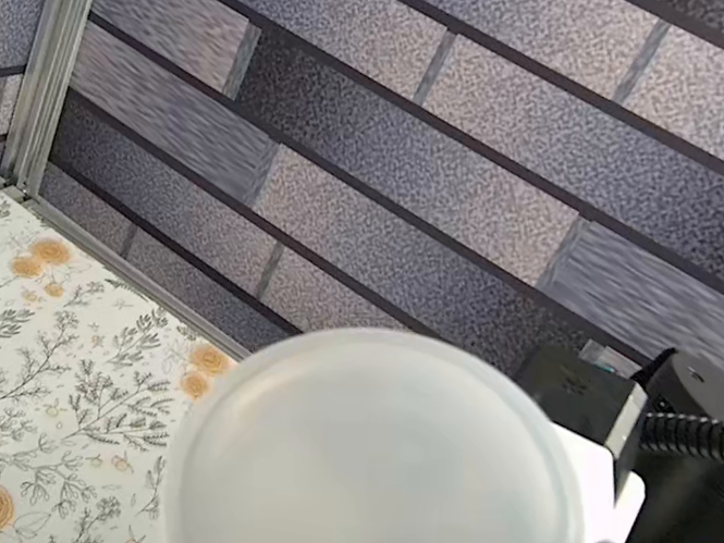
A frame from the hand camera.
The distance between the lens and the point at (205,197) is 0.801 meters.
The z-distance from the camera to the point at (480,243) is 0.724 meters.
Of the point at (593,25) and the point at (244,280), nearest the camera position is the point at (593,25).
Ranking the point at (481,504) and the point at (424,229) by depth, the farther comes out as the point at (424,229).
